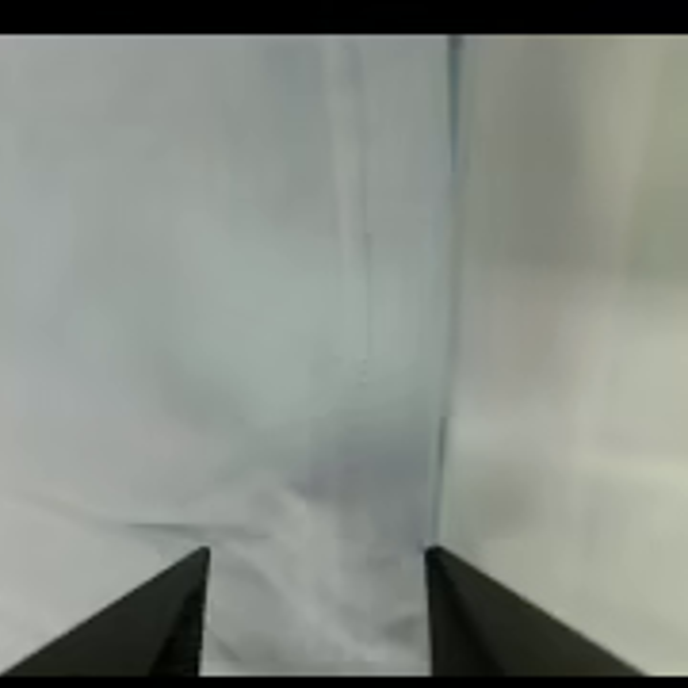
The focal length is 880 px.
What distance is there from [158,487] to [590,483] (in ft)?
0.377

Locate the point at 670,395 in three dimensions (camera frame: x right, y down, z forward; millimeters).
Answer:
(60, 10, 164)

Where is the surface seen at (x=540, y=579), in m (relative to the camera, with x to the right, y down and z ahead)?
(0.044, 0.053, 0.196)

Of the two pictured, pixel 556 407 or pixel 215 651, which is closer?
pixel 556 407

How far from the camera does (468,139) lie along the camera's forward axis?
158 mm

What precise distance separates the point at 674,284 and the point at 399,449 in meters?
0.069

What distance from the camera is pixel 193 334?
0.669ft

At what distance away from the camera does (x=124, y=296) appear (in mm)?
207

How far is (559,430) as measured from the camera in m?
0.177

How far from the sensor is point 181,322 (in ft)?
0.670

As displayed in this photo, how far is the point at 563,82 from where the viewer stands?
147 millimetres

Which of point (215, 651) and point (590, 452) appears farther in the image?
point (215, 651)

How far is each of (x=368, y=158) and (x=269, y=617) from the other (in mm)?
136

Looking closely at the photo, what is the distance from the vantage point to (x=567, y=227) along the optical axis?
0.157m

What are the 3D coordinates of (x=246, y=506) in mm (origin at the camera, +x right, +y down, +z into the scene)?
(-25, 42, 224)

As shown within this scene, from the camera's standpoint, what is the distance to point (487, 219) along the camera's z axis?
0.534 ft

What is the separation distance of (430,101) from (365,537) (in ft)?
0.345

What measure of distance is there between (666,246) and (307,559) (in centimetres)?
12.0

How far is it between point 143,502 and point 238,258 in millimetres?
88

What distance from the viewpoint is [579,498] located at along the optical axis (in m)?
0.182
